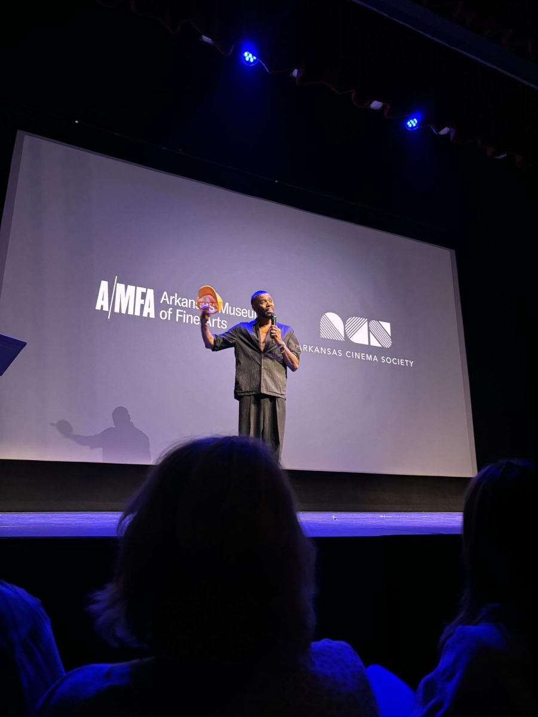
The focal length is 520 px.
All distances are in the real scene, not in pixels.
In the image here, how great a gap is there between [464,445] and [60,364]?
4.04 metres

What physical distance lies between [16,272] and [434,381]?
405 cm

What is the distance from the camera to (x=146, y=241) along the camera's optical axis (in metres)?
4.41

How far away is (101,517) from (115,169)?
2815mm

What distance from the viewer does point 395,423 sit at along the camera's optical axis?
514cm

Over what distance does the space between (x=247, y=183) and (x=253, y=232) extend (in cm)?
52

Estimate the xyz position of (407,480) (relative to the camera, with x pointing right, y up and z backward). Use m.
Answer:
(1.39, -1.22, -5.21)

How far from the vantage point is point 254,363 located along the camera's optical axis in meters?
3.52

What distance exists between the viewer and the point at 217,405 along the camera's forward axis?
4.48 m

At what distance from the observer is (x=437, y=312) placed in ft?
18.5

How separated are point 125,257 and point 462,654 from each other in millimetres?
4071

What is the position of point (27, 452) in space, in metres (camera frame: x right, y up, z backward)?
(-1.73, -0.68, -3.74)

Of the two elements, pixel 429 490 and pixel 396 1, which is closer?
pixel 396 1

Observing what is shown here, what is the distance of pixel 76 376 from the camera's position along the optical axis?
3980 millimetres

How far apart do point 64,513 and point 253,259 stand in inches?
105

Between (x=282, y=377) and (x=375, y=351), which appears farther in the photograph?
(x=375, y=351)

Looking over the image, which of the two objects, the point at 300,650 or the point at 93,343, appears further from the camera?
the point at 93,343

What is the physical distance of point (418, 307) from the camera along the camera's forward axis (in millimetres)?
5551

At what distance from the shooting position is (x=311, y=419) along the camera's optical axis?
474cm

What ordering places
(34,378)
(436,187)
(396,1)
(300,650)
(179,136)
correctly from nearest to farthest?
(300,650)
(396,1)
(34,378)
(179,136)
(436,187)

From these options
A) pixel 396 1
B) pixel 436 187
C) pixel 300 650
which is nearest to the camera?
pixel 300 650

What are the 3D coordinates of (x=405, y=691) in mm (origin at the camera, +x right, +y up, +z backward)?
(212, -517, -807)

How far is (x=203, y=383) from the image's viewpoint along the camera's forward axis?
175 inches
